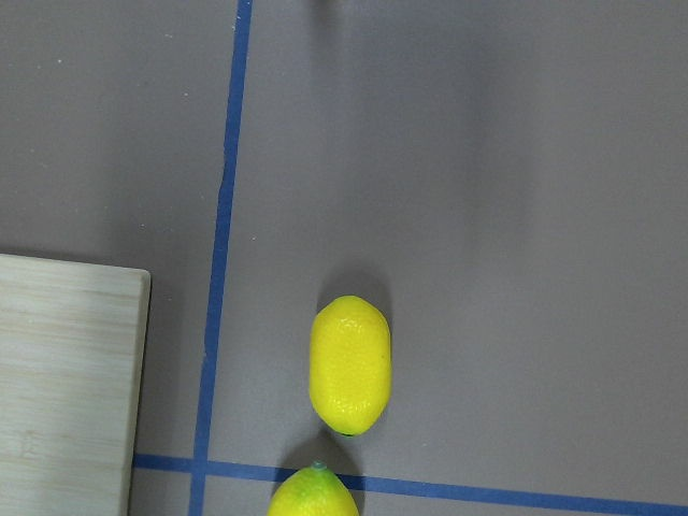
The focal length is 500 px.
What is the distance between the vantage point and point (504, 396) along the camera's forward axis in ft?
1.10

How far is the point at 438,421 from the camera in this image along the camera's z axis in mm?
334

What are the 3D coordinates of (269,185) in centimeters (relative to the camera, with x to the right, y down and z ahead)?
(-5.1, -4.8, 33.8)

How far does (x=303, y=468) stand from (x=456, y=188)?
0.682ft

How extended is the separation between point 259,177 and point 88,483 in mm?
228

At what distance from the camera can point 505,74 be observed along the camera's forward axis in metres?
0.34

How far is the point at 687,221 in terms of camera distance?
33.4 centimetres

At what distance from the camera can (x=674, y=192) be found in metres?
0.33

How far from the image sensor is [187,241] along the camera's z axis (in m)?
0.34

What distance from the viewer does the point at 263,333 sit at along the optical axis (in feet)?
1.11

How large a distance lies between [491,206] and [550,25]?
0.427ft

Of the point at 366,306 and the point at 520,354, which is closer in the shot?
the point at 366,306

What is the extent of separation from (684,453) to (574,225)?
0.557 feet

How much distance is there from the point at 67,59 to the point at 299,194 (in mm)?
185

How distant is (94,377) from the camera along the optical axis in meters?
0.32

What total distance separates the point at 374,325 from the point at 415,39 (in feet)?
0.64

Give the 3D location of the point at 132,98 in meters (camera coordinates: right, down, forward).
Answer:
(-0.145, -0.108, 0.340)

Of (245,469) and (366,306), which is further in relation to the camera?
(245,469)

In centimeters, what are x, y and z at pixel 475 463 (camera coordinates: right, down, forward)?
(8.8, 14.0, 33.3)

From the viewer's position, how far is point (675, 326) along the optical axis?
33.3cm

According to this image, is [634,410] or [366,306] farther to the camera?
[634,410]
